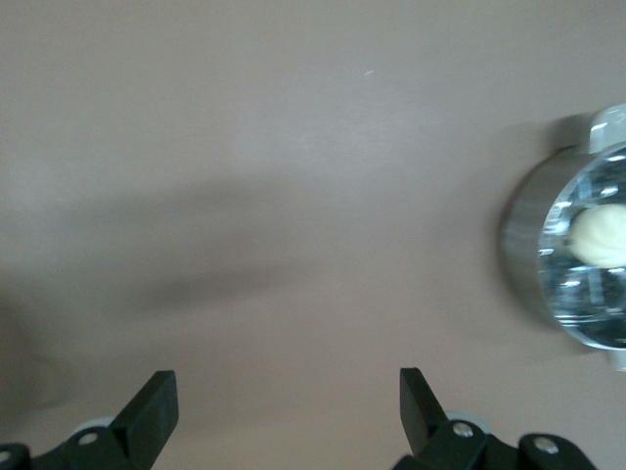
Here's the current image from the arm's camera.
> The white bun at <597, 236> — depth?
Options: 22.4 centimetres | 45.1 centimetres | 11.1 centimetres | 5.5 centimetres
45.1 centimetres
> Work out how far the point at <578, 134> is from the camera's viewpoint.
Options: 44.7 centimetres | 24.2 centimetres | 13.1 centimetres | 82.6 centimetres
44.7 centimetres
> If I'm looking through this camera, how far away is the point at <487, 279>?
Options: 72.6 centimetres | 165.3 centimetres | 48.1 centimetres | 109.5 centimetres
48.1 centimetres
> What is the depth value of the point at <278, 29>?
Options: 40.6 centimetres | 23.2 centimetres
40.6 centimetres
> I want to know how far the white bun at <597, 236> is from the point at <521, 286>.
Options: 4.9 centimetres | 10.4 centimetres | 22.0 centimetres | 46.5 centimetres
10.4 centimetres
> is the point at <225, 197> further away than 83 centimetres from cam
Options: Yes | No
No
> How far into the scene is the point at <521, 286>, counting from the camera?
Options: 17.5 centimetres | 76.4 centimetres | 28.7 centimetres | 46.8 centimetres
46.8 centimetres
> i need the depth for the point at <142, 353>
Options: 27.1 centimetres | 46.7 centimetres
46.7 centimetres
